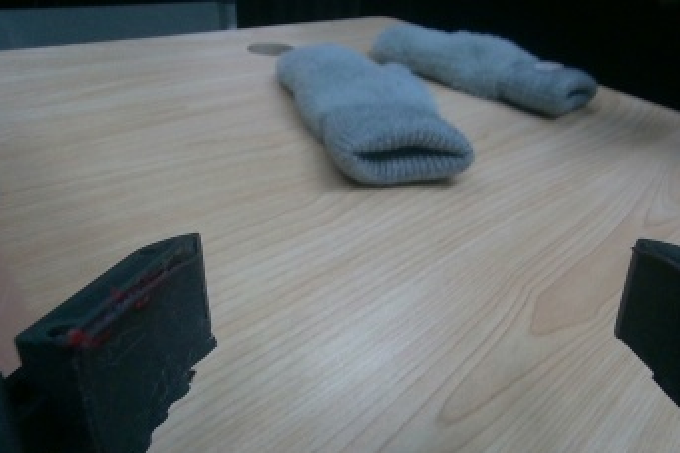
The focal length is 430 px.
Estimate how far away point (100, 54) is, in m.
0.398
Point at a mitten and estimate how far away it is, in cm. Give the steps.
Location: (477, 62)
Endpoints: (384, 32), (588, 100)
Size in the image = sqrt((588 - 384)^2 + (100 - 32)^2) = 215 px
True size ≈ 21.1 cm
Distance = focal length * true size / size in the image = 430 * 21.1 / 215 = 42.2 cm
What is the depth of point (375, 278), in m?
0.194
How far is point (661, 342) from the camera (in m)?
0.081
